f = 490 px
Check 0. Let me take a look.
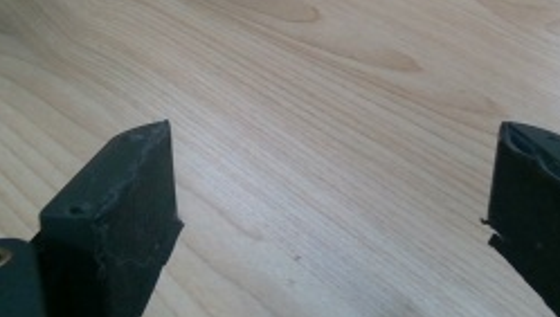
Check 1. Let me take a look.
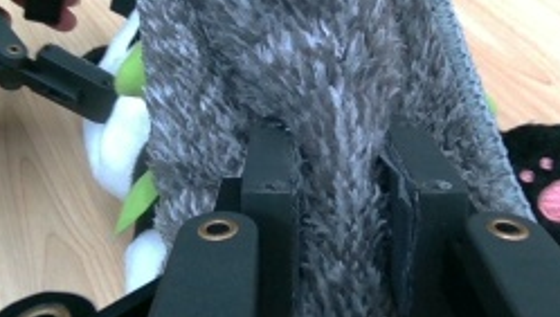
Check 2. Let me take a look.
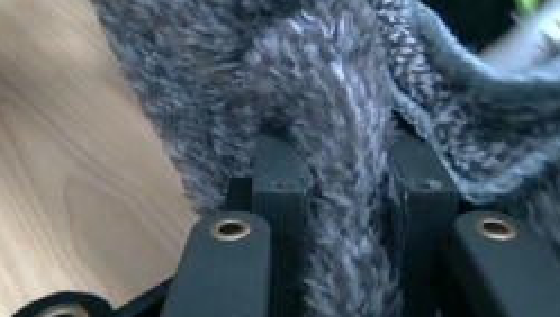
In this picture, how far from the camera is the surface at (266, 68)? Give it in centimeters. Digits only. 9
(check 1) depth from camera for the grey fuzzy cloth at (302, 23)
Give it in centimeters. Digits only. 9
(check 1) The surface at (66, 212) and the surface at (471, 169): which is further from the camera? surface at (66, 212)
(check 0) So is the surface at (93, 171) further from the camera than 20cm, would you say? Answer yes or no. No.
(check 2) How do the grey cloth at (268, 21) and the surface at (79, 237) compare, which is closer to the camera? grey cloth at (268, 21)
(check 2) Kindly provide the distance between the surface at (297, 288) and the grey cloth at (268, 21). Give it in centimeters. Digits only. 5
